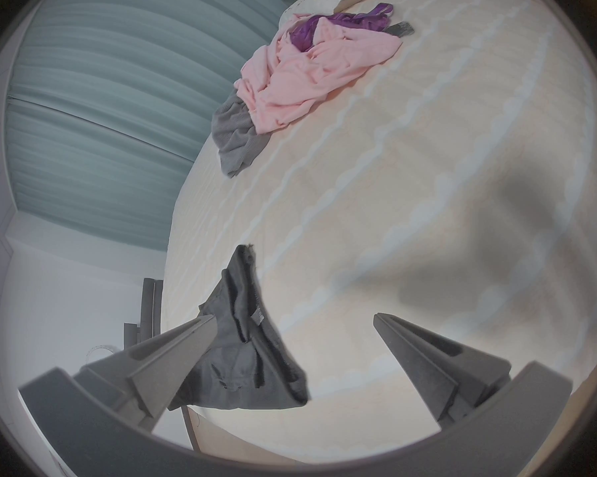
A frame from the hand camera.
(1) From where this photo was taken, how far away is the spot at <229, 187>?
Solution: 378 millimeters from the camera.
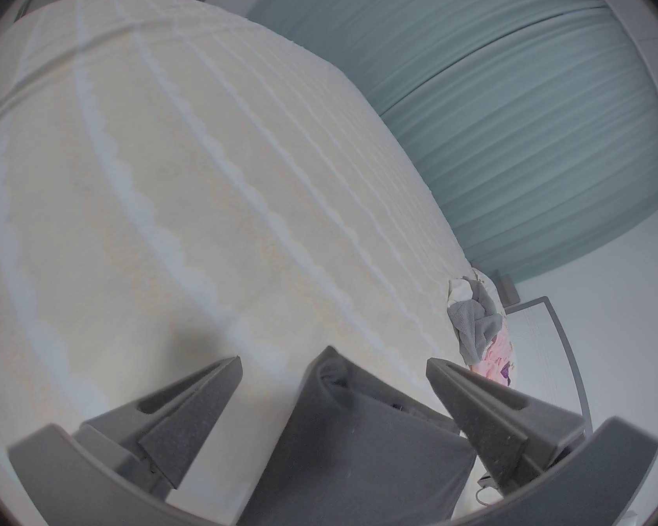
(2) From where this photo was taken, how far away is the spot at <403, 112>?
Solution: 1109 millimeters from the camera.
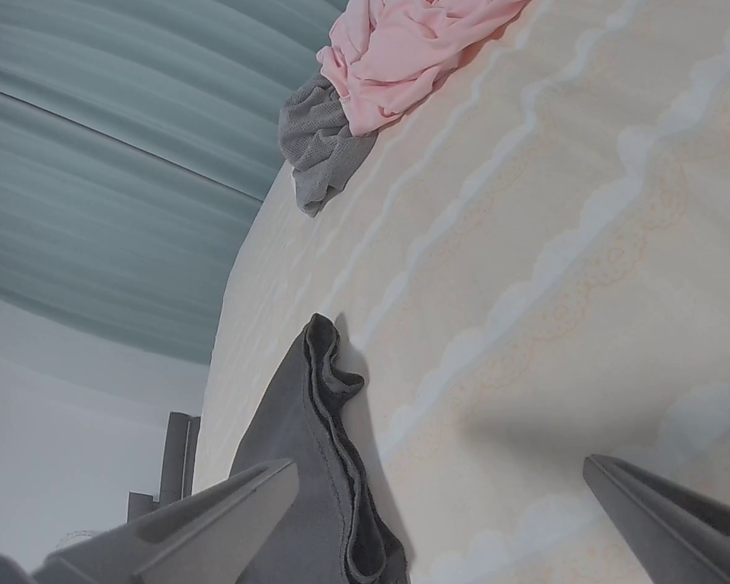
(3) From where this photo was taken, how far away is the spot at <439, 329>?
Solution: 155 millimeters from the camera.
